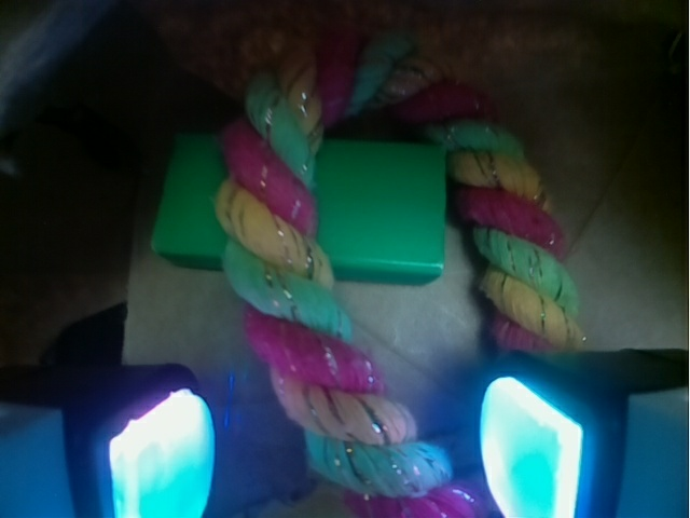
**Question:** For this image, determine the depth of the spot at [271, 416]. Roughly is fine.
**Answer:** From where the picture was taken, the spot at [271, 416] is about 8cm away.

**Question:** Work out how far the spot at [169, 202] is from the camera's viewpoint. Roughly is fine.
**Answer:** In camera coordinates, the spot at [169, 202] has a depth of 8cm.

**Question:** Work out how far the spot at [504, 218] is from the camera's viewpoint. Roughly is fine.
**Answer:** The range from the camera to the spot at [504, 218] is 7cm.

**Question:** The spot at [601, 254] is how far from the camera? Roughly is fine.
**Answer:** Looking through the camera, the spot at [601, 254] is about 8cm away.

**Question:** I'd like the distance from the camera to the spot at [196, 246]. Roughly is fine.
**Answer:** The distance between the lens and the spot at [196, 246] is 8cm.

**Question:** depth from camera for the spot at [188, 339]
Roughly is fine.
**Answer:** The spot at [188, 339] sits 9cm from the camera.

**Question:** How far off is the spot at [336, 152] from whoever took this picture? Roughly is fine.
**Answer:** Along the camera's viewing axis, the spot at [336, 152] is 8cm out.

